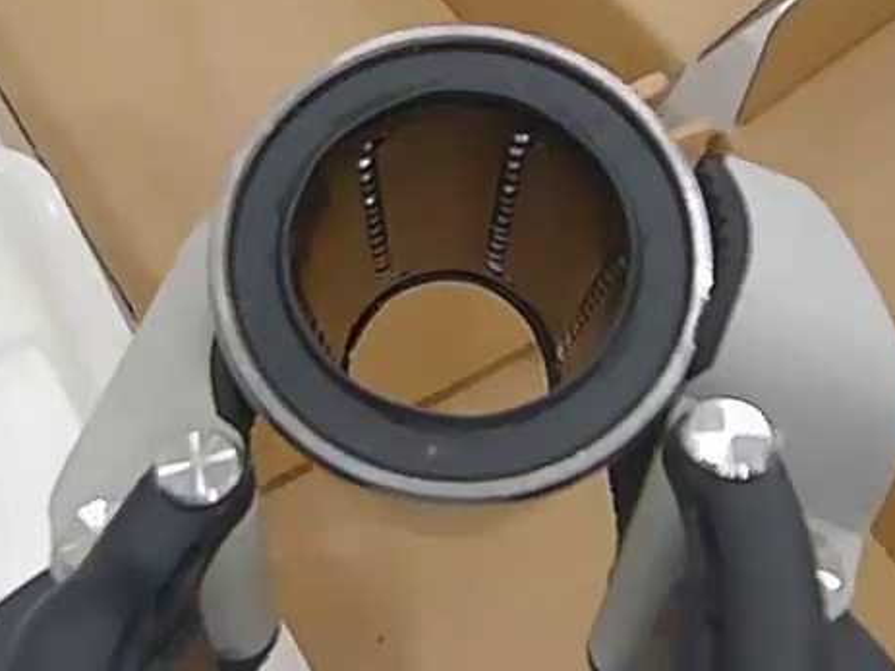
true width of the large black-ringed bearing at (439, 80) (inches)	2
